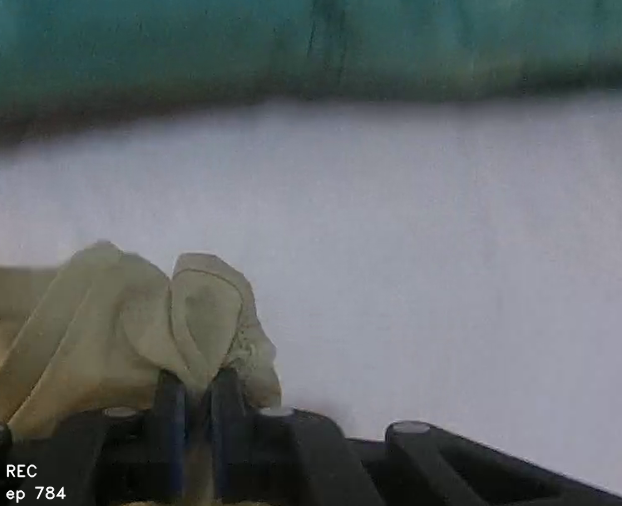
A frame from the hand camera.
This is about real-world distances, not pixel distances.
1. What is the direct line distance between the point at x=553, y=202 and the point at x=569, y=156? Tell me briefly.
It comes to 4.5 cm.
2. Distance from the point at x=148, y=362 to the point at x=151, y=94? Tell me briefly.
About 19.7 cm apart.
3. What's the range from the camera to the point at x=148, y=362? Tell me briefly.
About 13.1 cm.
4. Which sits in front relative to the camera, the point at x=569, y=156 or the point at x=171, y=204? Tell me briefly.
The point at x=171, y=204 is in front.
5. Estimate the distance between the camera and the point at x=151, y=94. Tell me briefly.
29.3 cm or so.
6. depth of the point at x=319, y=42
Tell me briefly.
The depth is 29.4 cm.
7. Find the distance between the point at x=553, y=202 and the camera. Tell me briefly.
It's about 33.8 cm away.
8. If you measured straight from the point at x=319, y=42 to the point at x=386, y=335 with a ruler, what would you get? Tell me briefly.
Estimated: 14.4 cm.
